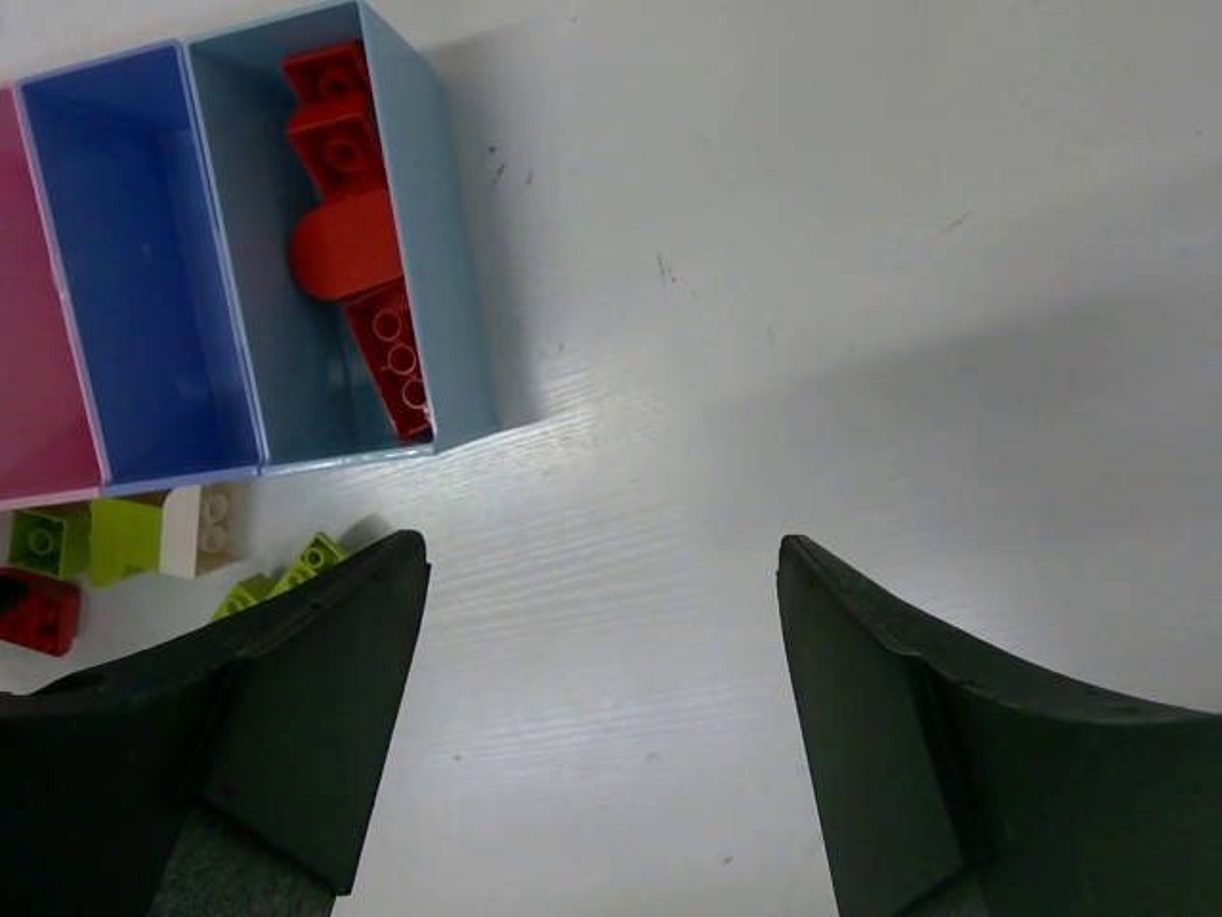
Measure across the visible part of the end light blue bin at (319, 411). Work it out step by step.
Real size: about 9.5 cm
Edges: (228, 258), (460, 213)
Apparent size = sqrt((460 - 228)^2 + (258 - 213)^2) = 236 px
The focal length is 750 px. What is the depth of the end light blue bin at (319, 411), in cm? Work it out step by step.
Depth = focal length * real size / apparent size = 750 * 9.5 / 236 = 30.2 cm
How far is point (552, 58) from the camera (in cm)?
32.5
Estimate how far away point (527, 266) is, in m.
0.338
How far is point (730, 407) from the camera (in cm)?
33.2
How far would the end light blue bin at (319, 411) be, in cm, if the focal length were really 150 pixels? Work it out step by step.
Depth = focal length * real size / apparent size = 150 * 9.5 / 236 = 6.0 cm
